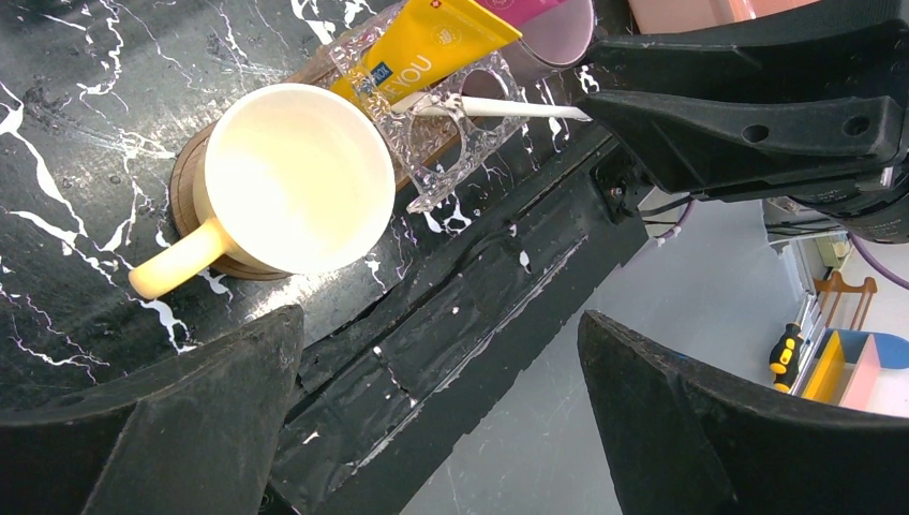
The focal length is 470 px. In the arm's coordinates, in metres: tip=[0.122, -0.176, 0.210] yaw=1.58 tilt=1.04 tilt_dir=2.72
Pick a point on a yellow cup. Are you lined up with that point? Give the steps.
Yellow cup: pixel (295, 177)
Spot straight below the gripper: (272, 294)
Gap right in the picture ≈ -0.021 m, after correcting for the viewing angle (in raw pixels, the point is right of the landing spot)
Gap up in the picture ≈ 0.056 m
Picture right, in the arm's axes = (cos(yaw), sin(yaw)) = (cos(1.58), sin(1.58)) = (-0.009, 1.000)
Picture up, in the arm's axes = (-sin(yaw), cos(yaw)) = (-1.000, -0.009)
Move = gap right × picture right + gap up × picture up = -0.021 × (-0.009, 1.000) + 0.056 × (-1.000, -0.009) = (-0.056, -0.022) m
New position = tip + move = (0.122, -0.176) + (-0.056, -0.022) = (0.066, -0.198) m
Length of the move = √((-0.056)² + (-0.022)²) = 0.060 m
Lined up (within 0.02 m)? 0.060 ≥ 0.02, so no
